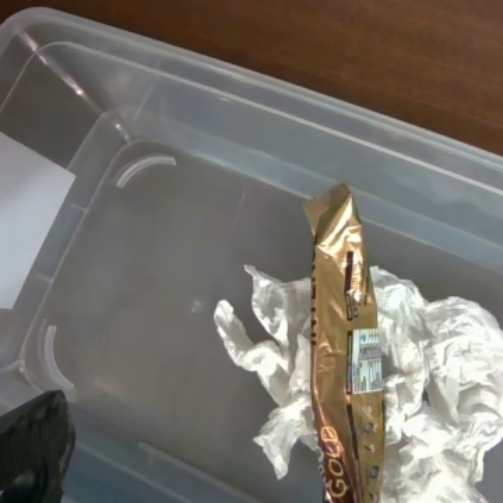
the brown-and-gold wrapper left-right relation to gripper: right
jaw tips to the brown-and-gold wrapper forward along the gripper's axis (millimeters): 98
